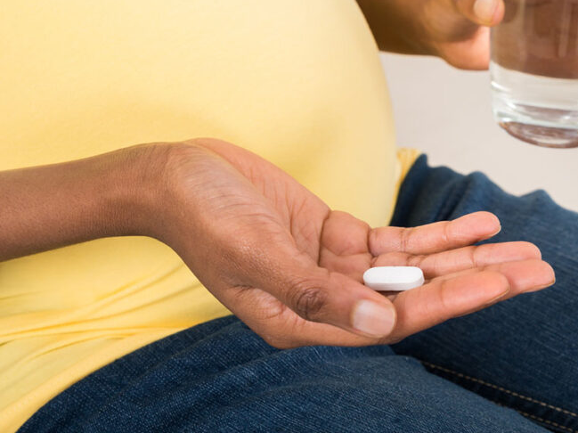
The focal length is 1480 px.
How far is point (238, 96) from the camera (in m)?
0.621
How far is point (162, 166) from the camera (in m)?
0.549
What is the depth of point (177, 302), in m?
0.620
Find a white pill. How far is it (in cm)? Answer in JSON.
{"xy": [393, 278], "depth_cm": 53.1}
